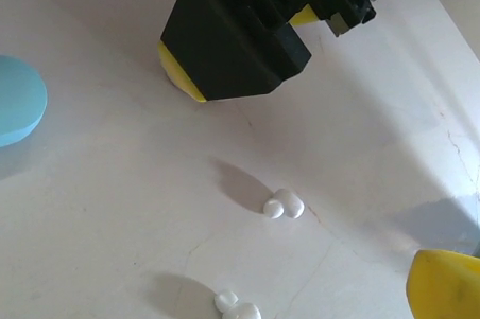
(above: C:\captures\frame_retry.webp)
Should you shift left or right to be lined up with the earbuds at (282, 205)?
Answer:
Right.
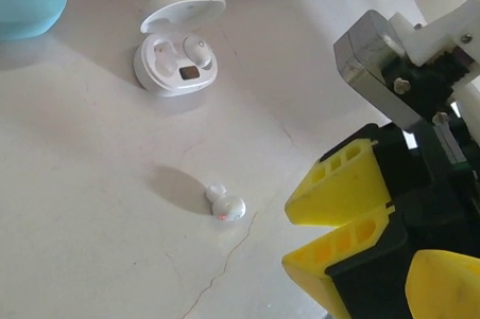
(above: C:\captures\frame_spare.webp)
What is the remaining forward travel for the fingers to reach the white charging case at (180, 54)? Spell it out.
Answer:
Eighteen centimetres.
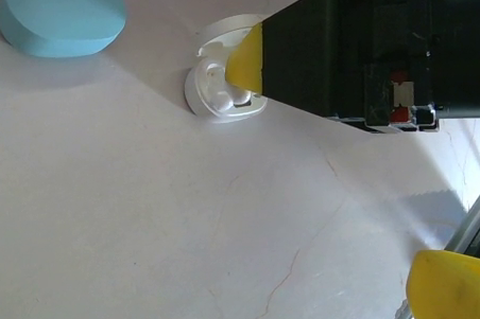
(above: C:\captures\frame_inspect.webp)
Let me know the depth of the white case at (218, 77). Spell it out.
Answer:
Twenty-four centimetres.
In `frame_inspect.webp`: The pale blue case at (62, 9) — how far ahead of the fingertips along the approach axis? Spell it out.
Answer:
Twelve centimetres.
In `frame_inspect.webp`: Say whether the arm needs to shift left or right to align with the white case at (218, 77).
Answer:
Right.
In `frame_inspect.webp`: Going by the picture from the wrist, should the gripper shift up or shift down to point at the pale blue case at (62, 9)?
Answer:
Up.
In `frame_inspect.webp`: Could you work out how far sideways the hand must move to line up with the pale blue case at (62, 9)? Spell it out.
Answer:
Six centimetres to the left.
